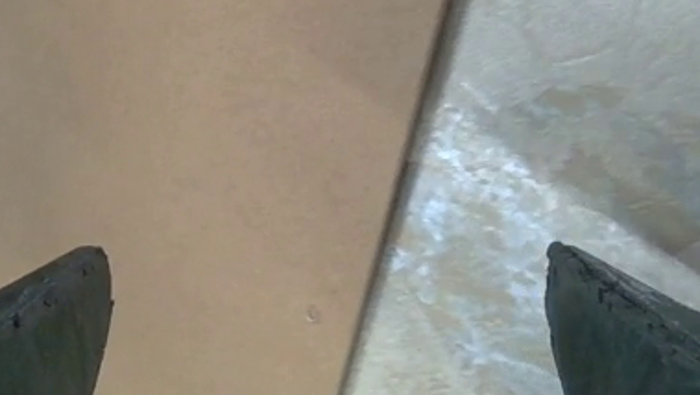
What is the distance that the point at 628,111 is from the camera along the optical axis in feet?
0.513

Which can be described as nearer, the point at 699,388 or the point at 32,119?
the point at 699,388

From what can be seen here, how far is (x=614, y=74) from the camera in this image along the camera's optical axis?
156 mm

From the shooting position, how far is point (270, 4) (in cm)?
20.5

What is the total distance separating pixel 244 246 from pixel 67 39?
0.099 metres

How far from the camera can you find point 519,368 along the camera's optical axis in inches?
7.44

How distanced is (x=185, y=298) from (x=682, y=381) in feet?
0.631

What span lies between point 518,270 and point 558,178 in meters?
0.025

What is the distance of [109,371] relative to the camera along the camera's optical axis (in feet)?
0.997

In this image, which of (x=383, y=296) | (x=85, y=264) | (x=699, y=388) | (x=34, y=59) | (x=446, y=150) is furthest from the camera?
(x=34, y=59)

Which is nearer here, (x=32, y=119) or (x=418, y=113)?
(x=418, y=113)

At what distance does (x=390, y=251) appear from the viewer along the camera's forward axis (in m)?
0.204

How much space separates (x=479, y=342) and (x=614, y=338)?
8.2 cm

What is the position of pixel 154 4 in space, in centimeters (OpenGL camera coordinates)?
(-5.8, 5.8, -23.4)

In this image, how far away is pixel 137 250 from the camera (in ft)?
0.893

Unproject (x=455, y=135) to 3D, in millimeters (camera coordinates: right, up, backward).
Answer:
(24, 14, -183)

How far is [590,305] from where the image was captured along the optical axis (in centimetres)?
12.5

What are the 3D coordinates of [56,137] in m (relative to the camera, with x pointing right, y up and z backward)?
(-0.106, 0.022, -0.287)

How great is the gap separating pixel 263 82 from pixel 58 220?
12.9cm

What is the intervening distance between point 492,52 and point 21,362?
11.2 cm

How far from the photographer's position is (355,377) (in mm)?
224

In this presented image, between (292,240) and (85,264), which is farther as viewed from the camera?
(292,240)

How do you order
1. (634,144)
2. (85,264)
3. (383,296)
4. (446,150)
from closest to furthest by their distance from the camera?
1. (85,264)
2. (634,144)
3. (446,150)
4. (383,296)
